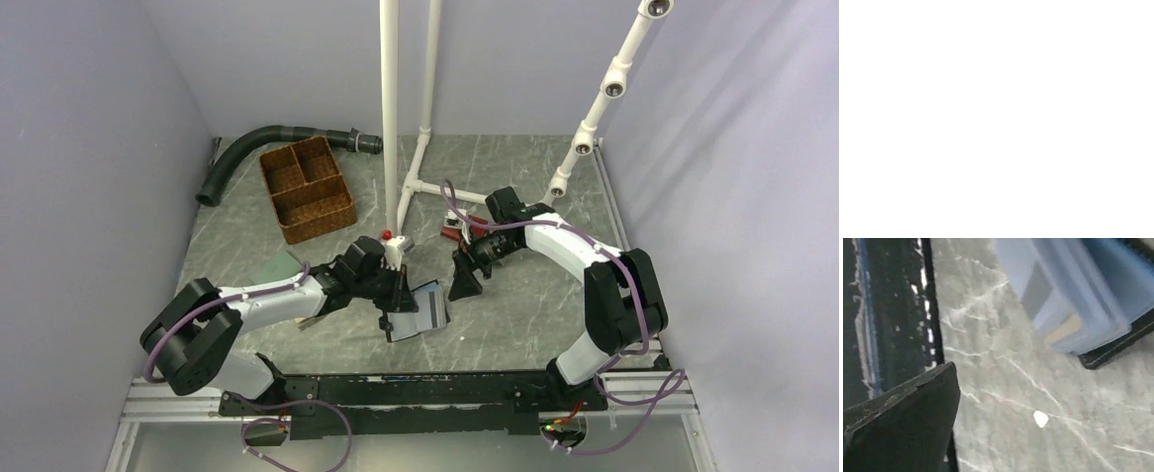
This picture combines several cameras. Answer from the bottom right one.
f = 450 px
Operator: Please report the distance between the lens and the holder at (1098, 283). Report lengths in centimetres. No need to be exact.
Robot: 16 cm, roughly.
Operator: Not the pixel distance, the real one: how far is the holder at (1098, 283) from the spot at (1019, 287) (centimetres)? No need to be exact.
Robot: ~4 cm
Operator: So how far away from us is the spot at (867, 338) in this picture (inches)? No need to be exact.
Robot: Roughly 14 in from the viewpoint.
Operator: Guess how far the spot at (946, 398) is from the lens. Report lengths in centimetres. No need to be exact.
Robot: Roughly 15 cm.
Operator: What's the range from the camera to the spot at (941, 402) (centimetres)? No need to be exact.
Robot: 14 cm from the camera.
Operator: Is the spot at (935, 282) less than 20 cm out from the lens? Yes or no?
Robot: no
